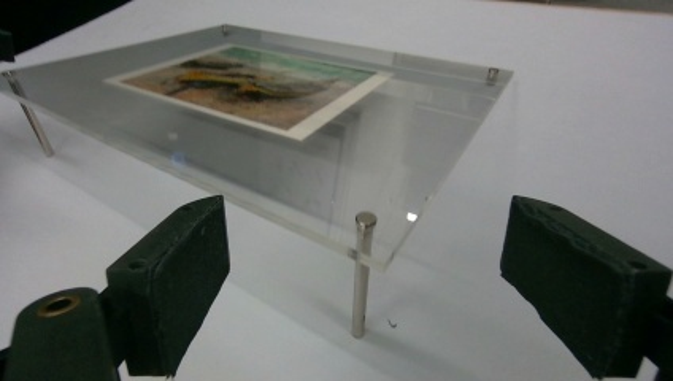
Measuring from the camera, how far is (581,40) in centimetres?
30.9

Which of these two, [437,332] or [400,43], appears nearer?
[437,332]

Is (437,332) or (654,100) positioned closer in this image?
(437,332)

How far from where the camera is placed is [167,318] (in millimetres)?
66

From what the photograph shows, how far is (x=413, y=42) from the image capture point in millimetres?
345

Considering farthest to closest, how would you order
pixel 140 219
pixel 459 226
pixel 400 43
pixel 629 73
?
pixel 400 43 → pixel 629 73 → pixel 140 219 → pixel 459 226

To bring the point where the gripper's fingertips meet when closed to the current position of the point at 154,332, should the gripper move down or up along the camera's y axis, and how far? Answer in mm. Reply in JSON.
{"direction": "down", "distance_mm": 20}

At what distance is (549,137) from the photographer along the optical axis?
23.2cm

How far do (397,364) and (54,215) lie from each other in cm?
24.9

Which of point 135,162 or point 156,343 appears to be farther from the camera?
point 135,162

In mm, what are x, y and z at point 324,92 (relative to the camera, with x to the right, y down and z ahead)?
(-8, -68, 240)

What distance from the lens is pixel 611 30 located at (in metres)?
0.312

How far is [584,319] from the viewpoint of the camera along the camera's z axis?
71mm

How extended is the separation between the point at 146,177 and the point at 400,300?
0.204 metres

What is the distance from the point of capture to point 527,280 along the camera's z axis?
8.7cm

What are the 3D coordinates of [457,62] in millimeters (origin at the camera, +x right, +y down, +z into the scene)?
(105, -109, 295)

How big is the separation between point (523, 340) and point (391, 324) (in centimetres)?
5.7

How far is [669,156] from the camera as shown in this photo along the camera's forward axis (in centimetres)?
20.8

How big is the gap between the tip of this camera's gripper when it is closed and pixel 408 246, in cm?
8.6

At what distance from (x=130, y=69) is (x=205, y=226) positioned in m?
0.264

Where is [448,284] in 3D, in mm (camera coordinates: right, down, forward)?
(56, 47, 172)

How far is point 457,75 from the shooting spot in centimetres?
28.6

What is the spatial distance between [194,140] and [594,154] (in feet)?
0.797

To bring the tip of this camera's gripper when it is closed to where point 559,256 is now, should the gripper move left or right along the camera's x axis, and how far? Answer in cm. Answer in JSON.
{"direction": "right", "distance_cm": 4.1}

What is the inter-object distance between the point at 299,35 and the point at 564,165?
0.975 feet

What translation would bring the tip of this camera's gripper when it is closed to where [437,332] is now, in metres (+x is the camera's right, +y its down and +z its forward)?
(0.038, 0.059, 0.045)

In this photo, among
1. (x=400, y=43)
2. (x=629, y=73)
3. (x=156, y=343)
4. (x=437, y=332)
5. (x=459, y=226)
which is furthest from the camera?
(x=400, y=43)
